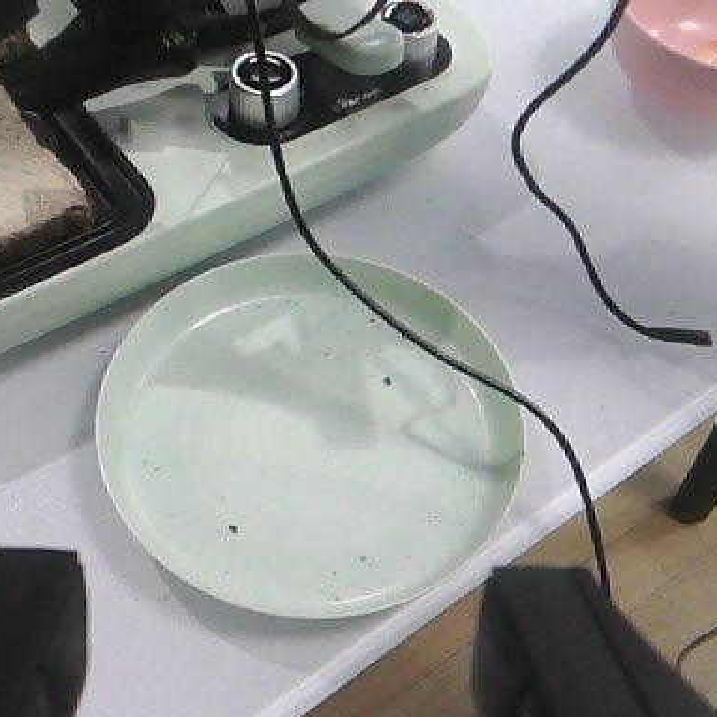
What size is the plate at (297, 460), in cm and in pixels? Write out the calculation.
Physical size ≈ 17.6 cm
Opposite edges: (131, 333), (453, 570)
Apparent size = √((453 − 131)² + (570 − 333)²) = 400 px
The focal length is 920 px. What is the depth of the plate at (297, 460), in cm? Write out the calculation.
Depth = focal length × physical size ÷ apparent size = 920 × 17.6 ÷ 400 = 40.5 cm
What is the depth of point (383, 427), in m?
0.412
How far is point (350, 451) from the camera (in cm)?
40.5
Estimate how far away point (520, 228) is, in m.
0.489
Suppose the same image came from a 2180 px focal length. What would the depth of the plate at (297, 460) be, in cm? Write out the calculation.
Depth = focal length × physical size ÷ apparent size = 2180 × 17.6 ÷ 400 = 95.9 cm
